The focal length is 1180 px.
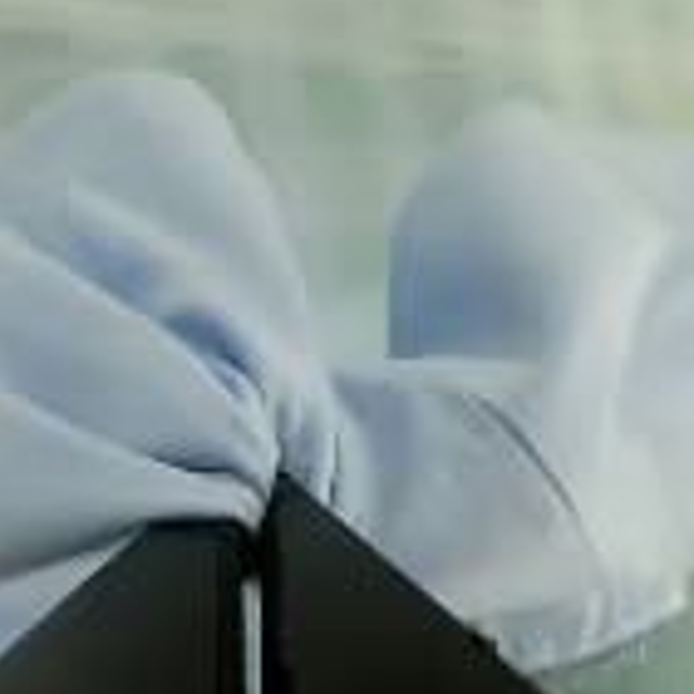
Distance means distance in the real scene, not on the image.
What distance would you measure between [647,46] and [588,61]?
0.226 ft

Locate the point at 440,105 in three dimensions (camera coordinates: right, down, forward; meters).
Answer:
(0.046, -0.119, 0.584)

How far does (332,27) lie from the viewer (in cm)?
53.8

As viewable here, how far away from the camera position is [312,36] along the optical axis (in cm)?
52.9

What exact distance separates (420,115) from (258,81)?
0.103 m

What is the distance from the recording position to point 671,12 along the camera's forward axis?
764mm

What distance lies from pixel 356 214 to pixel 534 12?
0.203m

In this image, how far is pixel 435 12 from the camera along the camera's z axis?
1.948 ft

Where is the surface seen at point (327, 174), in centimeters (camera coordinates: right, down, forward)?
(-0.9, -7.6, 52.1)

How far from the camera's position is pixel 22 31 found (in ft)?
1.384

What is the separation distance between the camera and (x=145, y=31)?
0.462 meters

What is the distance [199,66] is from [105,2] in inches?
1.86

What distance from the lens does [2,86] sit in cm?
41.3

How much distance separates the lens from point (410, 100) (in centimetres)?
56.9

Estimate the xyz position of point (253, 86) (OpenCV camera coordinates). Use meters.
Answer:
(-0.040, -0.110, 0.498)

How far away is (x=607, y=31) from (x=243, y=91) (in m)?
0.299

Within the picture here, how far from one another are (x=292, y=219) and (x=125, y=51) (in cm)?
9.9

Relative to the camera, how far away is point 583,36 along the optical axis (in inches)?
26.99
